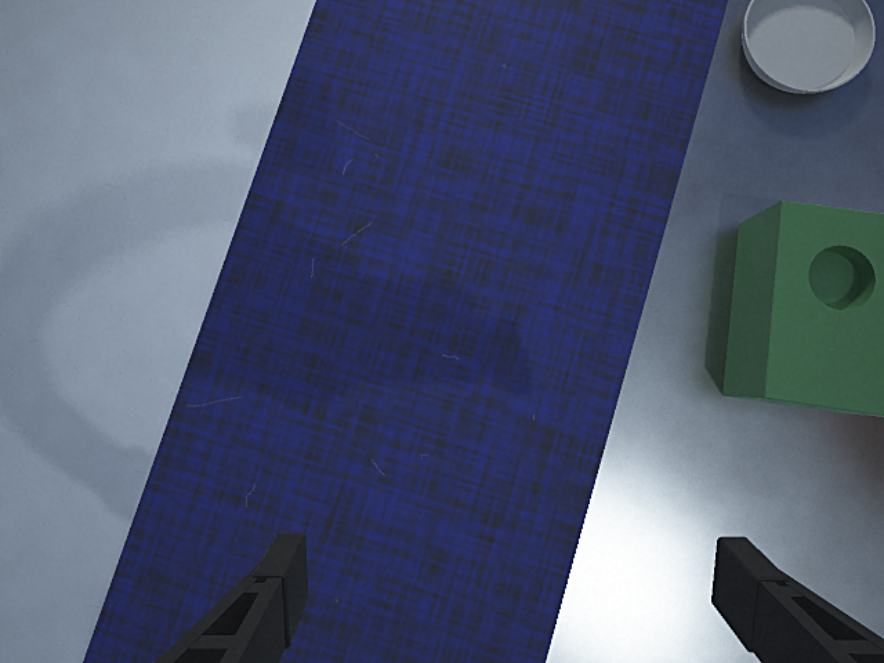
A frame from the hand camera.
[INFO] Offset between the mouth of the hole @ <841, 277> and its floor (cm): 1
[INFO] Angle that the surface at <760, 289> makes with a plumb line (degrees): 0
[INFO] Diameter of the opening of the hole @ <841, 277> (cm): 3
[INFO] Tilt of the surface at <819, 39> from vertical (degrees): 90
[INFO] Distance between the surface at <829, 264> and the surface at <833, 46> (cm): 13
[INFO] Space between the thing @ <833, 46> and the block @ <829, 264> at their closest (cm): 7
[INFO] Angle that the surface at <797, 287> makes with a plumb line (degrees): 90
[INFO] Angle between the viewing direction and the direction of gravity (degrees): 6
